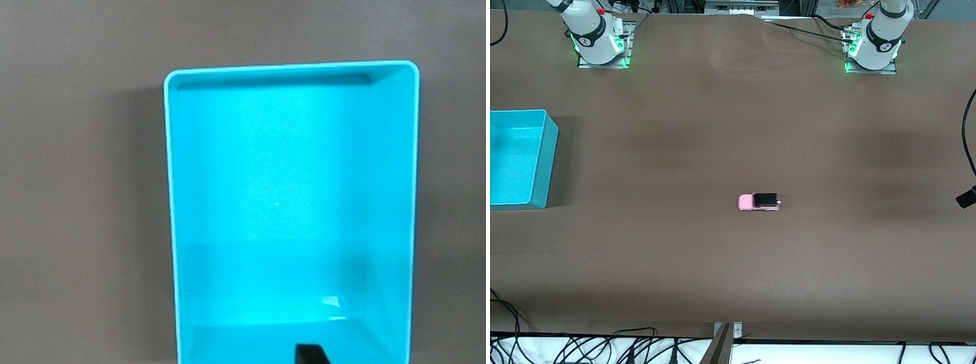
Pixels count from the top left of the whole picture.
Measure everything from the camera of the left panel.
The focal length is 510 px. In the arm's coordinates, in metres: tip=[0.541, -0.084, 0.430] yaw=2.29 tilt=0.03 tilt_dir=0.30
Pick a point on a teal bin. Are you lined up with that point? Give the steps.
Teal bin: pixel (292, 71)
Where the gripper would land: (172, 180)
Error right in the image ~ 0.117 m
Error up in the image ~ 0.102 m
Image right, in the arm's axes = (cos(yaw), sin(yaw)) = (cos(2.29), sin(2.29)) = (-0.659, 0.752)
Image up, in the arm's axes = (-sin(yaw), cos(yaw)) = (-0.752, -0.659)
Move = error right * image right + error up * image up = 0.117 * (-0.659, 0.752) + 0.102 * (-0.752, -0.659) = (-0.154, 0.021) m
Goal = tip + move = (0.541, -0.084) + (-0.154, 0.021) = (0.387, -0.063) m
Distance to move = sqrt((-0.154)**2 + 0.021**2) = 0.155 m
Lined up (within 0.02 m)? 0.155 >= 0.02, so no
